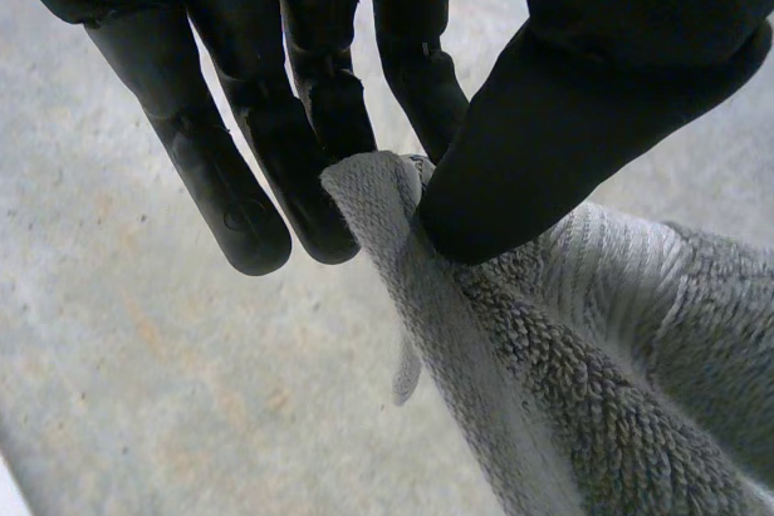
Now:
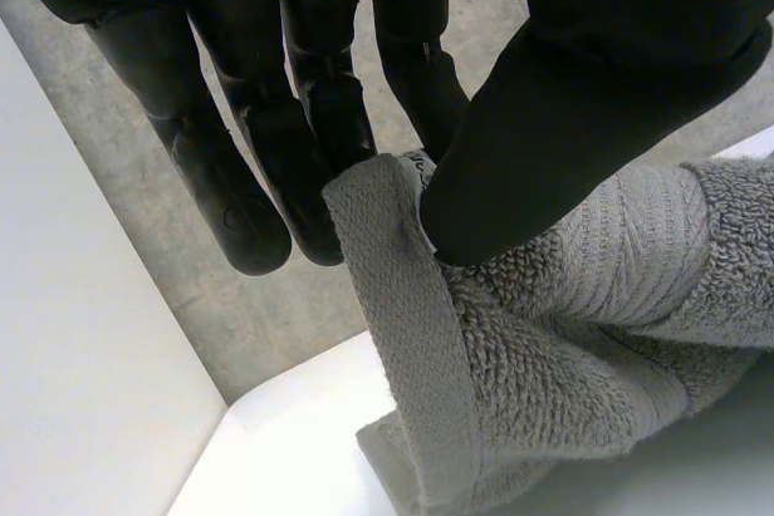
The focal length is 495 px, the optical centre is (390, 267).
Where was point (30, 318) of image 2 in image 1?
out of view
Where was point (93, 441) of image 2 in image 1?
out of view
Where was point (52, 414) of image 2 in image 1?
out of view
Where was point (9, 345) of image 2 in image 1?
out of view
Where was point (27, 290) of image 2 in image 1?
out of view
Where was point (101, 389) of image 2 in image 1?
out of view
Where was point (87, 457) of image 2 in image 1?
out of view
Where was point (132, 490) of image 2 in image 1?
out of view
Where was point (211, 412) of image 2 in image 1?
out of view
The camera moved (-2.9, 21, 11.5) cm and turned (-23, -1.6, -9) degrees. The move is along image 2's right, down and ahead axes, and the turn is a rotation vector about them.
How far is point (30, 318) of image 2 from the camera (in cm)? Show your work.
In image 1: out of view, so can't triangulate
Depth ≈ 37.0 cm
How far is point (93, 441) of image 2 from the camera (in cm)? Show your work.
In image 1: out of view, so can't triangulate
Depth ≈ 37.2 cm
